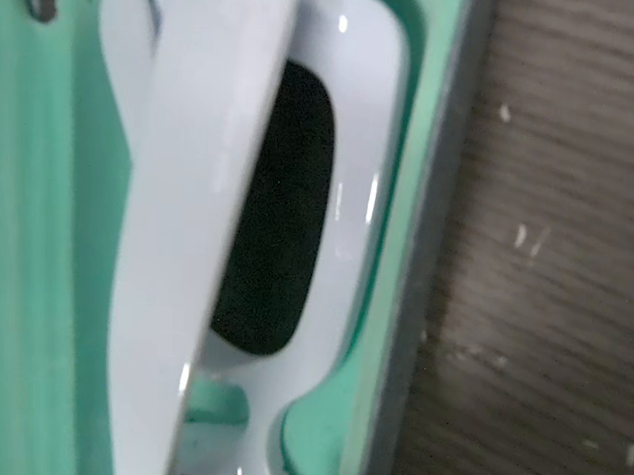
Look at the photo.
Query: distance camera the spot at pixel (175, 202)
Use centimetres. Number only.
Result: 7.4
Query: How far is the spot at pixel (230, 470) from where the picture was taken, in centimetres? Number only.
Result: 9.8
Query: What's the depth of the spot at pixel (609, 355) in this frame, in centimetres? Number only.
Result: 7.3
Query: What is the depth value of the spot at pixel (435, 153), in centimetres? Number only.
Result: 7.1
Query: Now find how far the spot at pixel (435, 153) is from the spot at pixel (519, 332). Use centimetres. Number only.
Result: 3.0
Query: what's the real distance the spot at pixel (534, 211) to the spot at pixel (359, 132)
Use centimetres. Number only.
Result: 2.7
Query: If I drew a straight line from the spot at pixel (609, 355) to the spot at pixel (230, 470), how long would it be, in centimetres? Number only.
Result: 6.7
